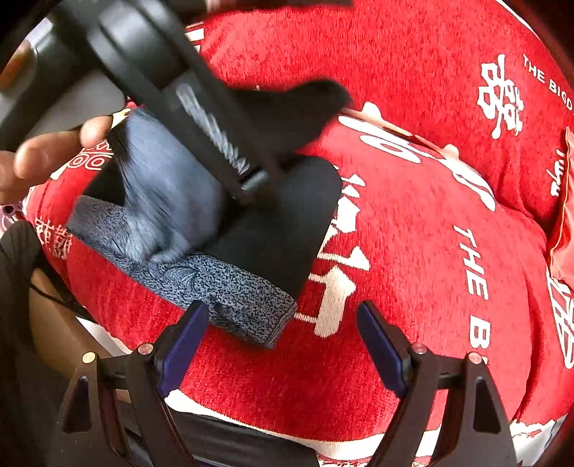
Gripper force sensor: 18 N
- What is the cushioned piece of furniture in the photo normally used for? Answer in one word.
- Sitting
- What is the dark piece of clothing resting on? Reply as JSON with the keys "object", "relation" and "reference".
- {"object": "dark piece of clothing", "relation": "on", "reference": "red seat"}
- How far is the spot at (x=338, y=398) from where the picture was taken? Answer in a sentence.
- Relative to the camera, the spot at (x=338, y=398) sits at a depth of 5 inches.
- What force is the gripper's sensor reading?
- The gripper's force sensor reads 18 N.
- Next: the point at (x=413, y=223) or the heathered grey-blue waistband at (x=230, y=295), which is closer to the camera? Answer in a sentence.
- Comparing the point at (x=413, y=223) with the heathered grey-blue waistband at (x=230, y=295), the nearer to the camera is the heathered grey-blue waistband.
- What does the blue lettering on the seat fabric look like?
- The lettering is white, not blue.
